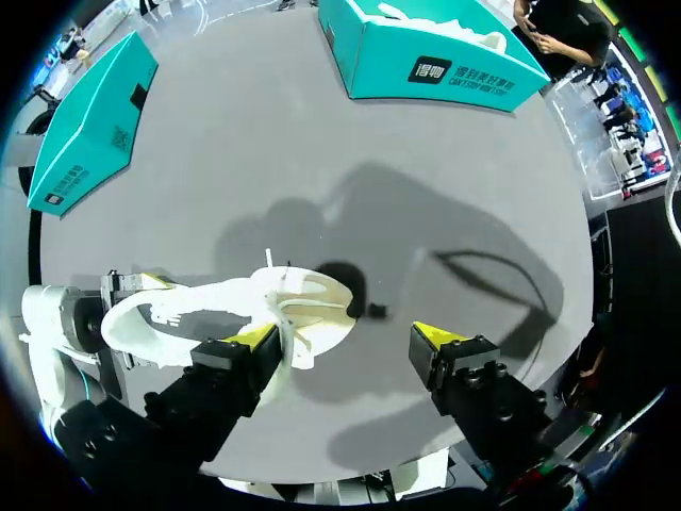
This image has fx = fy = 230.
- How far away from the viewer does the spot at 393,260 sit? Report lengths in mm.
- 271 millimeters
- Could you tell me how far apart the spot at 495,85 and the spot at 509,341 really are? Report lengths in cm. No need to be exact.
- 43 centimeters
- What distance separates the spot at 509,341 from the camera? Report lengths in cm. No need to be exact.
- 28 centimeters
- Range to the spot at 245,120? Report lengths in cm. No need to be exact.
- 27 centimeters
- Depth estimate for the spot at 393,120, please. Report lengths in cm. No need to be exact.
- 29 centimeters
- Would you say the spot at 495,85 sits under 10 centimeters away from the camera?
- nope
